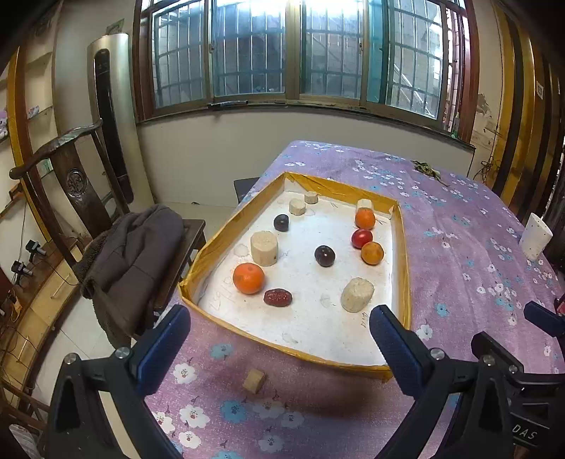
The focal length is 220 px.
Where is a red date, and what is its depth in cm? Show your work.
Pixel: (277, 297)
Opposite edges: (264, 295), (292, 300)
Span in pixels = sqrt((292 - 264)^2 + (300 - 295)^2) = 28 px
Real span ≈ 3.0 cm
Distance = focal length * real span / span in pixels = 220 * 3.0 / 28 = 23.6 cm
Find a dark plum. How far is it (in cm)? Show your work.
Pixel: (324, 255)
Opposite edges: (318, 246), (331, 265)
Span in pixels = sqrt((331 - 318)^2 + (265 - 246)^2) = 23 px
Real span ≈ 2.9 cm
Distance = focal length * real span / span in pixels = 220 * 2.9 / 23 = 27.7 cm
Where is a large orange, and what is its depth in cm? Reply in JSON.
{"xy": [248, 278], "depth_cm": 22.3}
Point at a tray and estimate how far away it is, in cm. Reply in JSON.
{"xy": [283, 348], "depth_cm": 15.6}
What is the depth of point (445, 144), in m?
1.057
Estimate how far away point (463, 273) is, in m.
0.261
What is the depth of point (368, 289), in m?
0.214
